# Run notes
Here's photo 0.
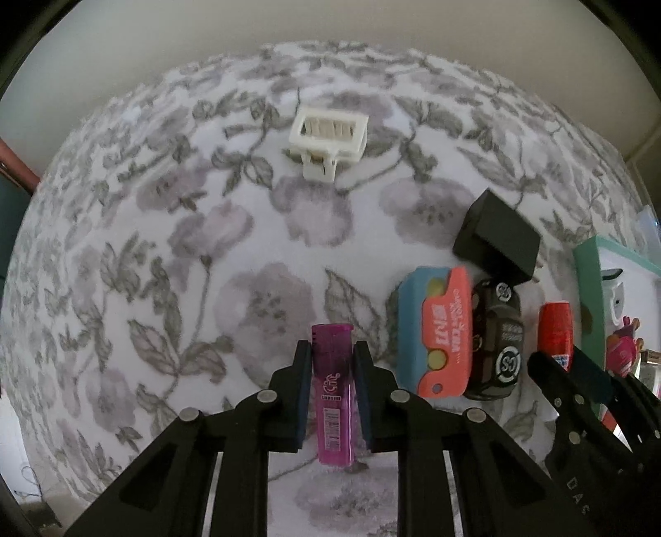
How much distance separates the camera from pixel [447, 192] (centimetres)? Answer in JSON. {"result_cm": 15.9}
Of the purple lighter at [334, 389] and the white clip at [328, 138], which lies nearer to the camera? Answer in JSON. {"result": "purple lighter"}
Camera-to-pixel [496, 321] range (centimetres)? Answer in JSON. {"result_cm": 11.3}
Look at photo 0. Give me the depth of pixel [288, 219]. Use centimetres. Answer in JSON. {"result_cm": 15.9}
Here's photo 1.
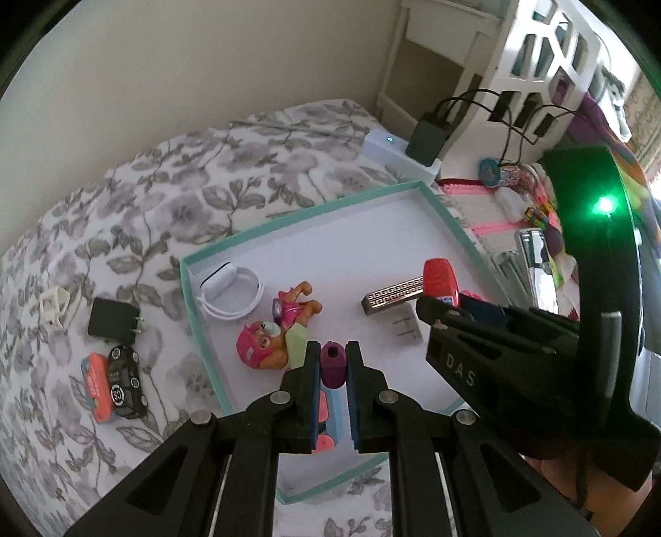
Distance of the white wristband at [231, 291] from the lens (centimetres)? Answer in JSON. {"result_cm": 22.8}
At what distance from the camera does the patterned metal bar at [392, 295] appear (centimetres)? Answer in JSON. {"result_cm": 22.4}
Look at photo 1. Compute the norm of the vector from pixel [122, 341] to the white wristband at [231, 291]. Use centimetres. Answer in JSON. {"result_cm": 12.4}
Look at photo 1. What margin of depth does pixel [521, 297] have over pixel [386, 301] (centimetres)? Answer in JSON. {"result_cm": 4.9}
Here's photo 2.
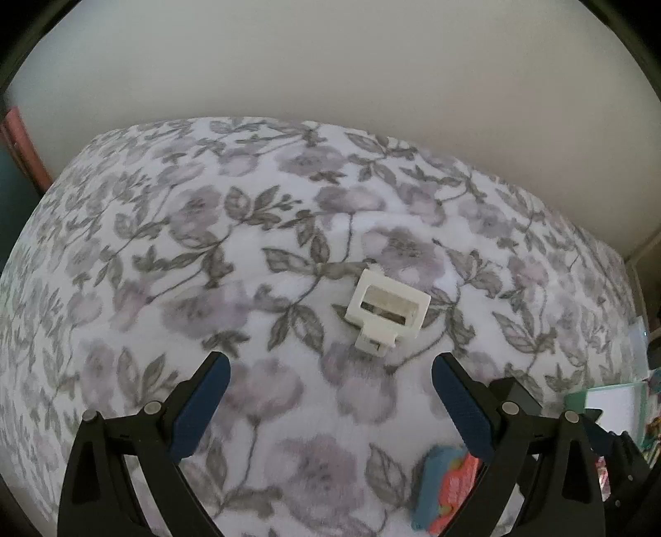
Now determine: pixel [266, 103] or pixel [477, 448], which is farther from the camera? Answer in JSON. {"result": "pixel [266, 103]"}
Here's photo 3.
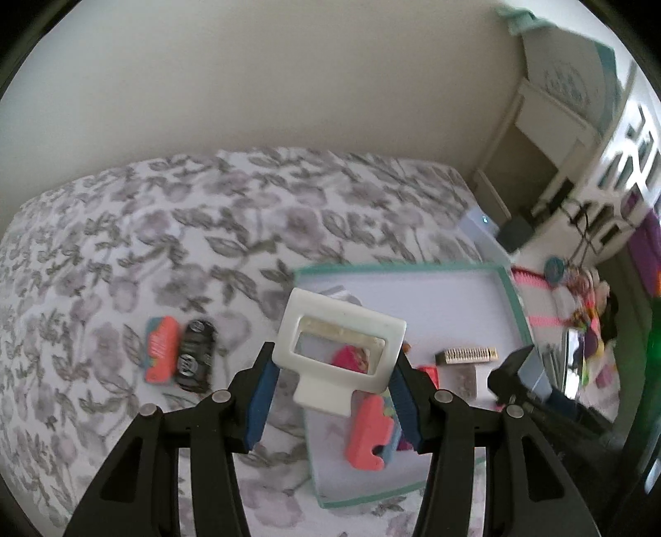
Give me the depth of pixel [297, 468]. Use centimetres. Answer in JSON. {"result_cm": 18.5}
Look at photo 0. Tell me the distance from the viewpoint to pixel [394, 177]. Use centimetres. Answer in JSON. {"result_cm": 16.4}
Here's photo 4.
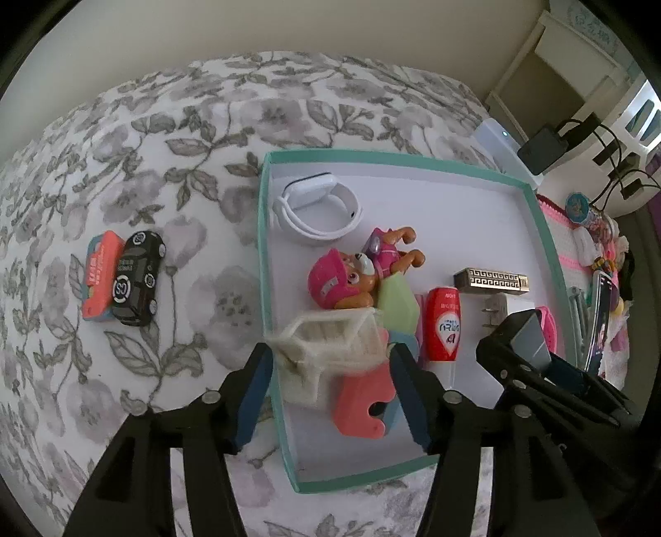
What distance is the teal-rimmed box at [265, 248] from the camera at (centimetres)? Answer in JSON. {"result_cm": 15.5}
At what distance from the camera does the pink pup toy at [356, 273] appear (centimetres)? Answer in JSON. {"result_cm": 14.5}
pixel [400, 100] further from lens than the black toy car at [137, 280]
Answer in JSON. {"result": true}
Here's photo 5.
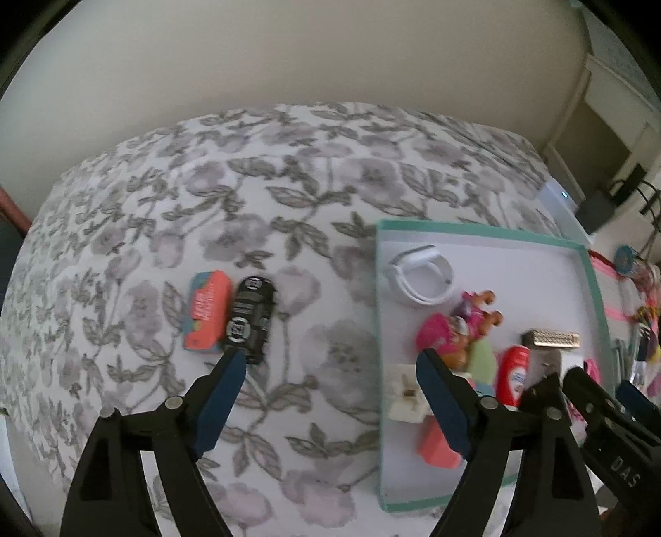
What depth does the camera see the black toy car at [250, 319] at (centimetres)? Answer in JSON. {"result_cm": 18.1}
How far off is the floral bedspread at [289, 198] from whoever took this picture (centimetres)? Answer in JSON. {"result_cm": 25.8}
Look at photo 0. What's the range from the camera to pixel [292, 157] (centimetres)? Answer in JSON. {"result_cm": 17.3}
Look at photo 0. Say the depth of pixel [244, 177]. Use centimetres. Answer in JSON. {"result_cm": 17.0}
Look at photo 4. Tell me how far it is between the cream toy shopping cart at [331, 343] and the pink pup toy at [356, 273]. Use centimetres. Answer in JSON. {"result_cm": 5.4}
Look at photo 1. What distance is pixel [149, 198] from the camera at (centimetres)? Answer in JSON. {"result_cm": 26.7}
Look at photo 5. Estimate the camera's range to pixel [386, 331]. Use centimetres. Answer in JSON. {"result_cm": 19.7}
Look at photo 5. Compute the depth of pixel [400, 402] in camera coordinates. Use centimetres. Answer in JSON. {"result_cm": 13.5}
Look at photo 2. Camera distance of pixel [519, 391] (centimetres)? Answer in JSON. {"result_cm": 13.5}
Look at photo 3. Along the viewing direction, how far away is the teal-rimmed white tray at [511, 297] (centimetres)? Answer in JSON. {"result_cm": 28.9}
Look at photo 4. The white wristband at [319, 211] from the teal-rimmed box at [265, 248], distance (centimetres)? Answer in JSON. {"result_cm": 5.7}
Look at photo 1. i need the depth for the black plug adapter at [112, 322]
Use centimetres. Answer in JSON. {"result_cm": 17.7}
